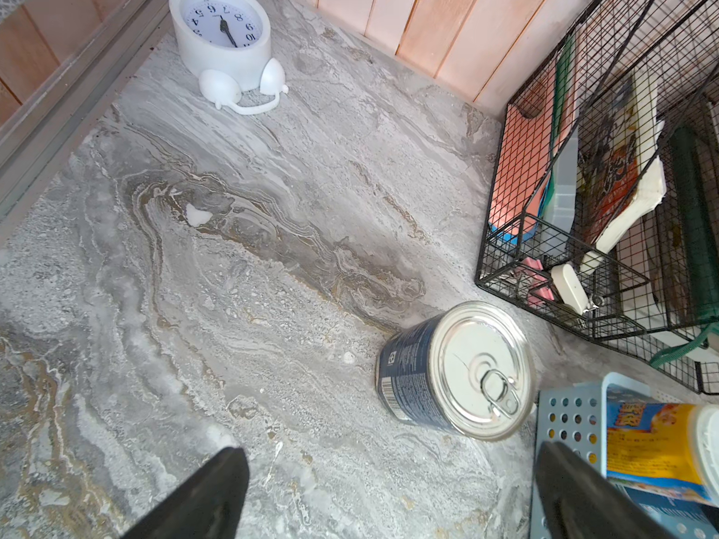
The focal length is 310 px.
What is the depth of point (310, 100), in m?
0.35
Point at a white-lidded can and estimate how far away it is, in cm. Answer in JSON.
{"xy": [456, 366], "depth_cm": 20.2}
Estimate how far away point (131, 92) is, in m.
0.28
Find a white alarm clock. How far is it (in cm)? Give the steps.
Location: (221, 29)
Endpoints: (185, 65), (270, 40)
Apparent size = √((270 - 185)² + (65 - 40)²) = 89 px
Actual size ≈ 8.4 cm
Depth = focal length · actual size / apparent size = 310 · 8.4 / 89 = 29.3 cm
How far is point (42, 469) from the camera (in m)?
0.20
